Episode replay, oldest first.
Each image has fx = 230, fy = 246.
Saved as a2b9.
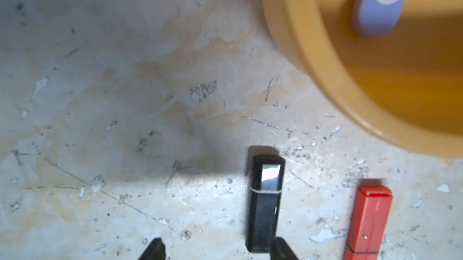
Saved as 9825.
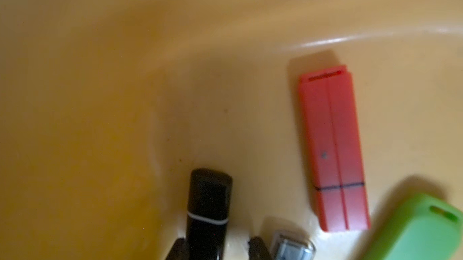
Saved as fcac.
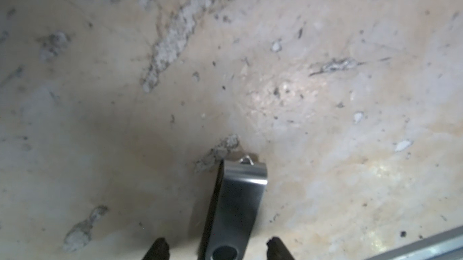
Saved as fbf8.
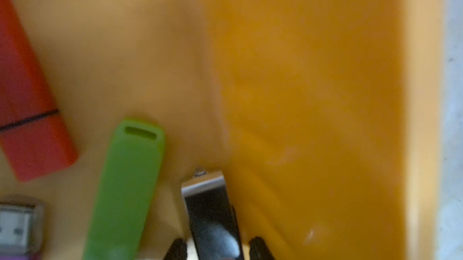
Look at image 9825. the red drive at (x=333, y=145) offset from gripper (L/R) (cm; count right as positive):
+4
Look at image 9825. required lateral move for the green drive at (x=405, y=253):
right
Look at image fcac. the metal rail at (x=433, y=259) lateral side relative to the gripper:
right
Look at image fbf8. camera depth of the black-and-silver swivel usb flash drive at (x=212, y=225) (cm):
9
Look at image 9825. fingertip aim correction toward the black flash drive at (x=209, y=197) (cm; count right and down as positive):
-1, -2
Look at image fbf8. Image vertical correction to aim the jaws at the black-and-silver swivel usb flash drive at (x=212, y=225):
up
